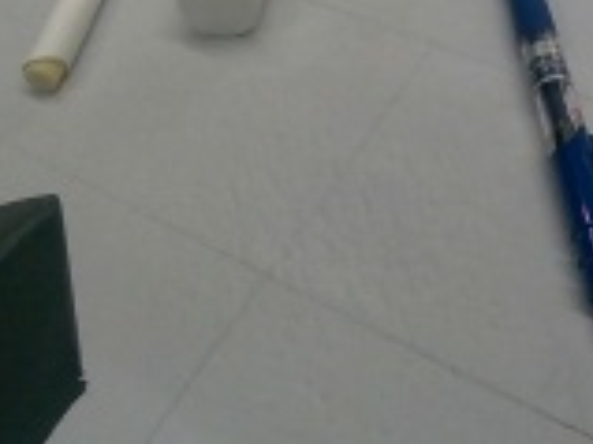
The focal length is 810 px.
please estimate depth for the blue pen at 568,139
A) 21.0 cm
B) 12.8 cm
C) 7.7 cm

A)

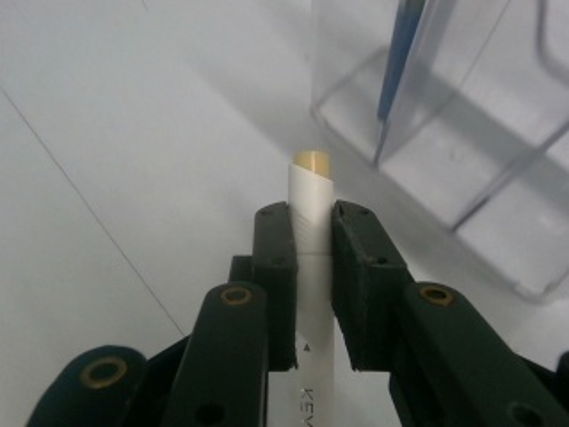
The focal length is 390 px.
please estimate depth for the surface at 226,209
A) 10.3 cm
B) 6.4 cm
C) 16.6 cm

C)

